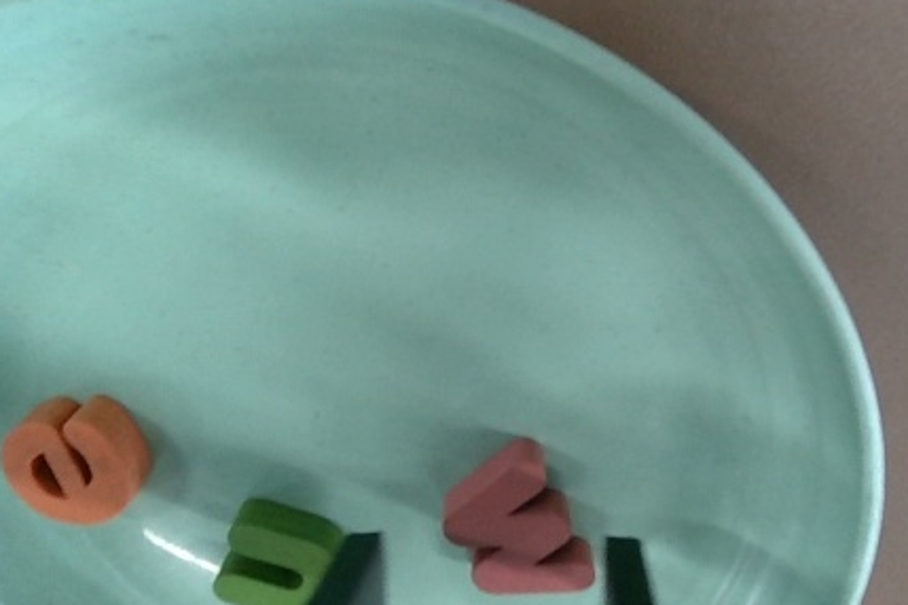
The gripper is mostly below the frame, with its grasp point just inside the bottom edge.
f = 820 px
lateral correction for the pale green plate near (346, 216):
Left 0.025 meters
